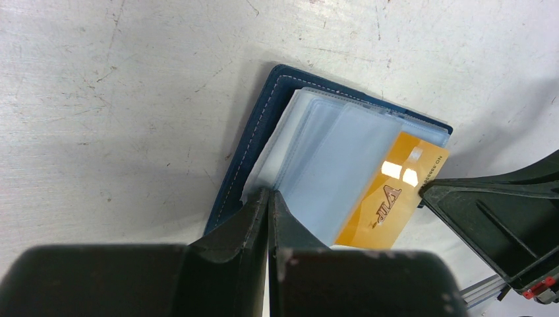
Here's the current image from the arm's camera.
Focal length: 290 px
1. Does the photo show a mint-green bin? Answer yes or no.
no
2. Give me the range from the camera to the point at 76,275. Give it in mm.
31 millimetres
3. What is the depth separation between the point at 130,89 and the navy cover at 247,145, the farther of the two? Give it in mm.
31 millimetres
